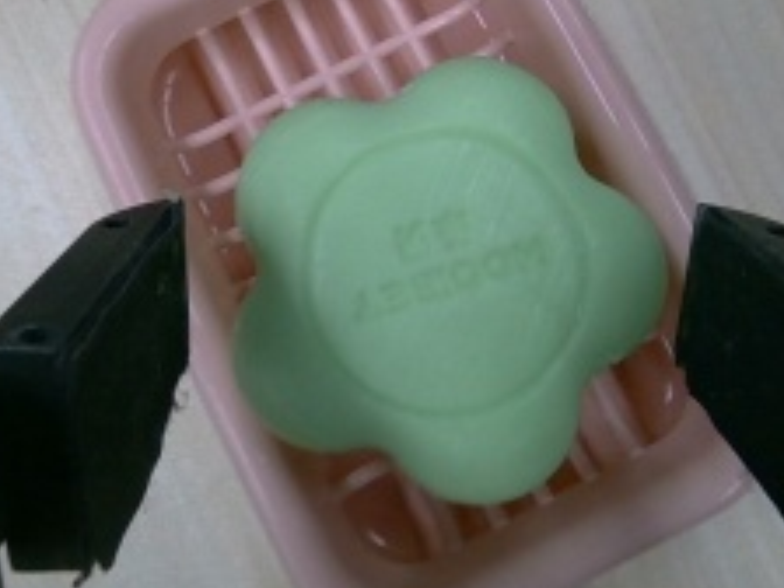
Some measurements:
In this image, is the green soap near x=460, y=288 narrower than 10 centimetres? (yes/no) yes
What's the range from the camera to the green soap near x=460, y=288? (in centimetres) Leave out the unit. 10.4
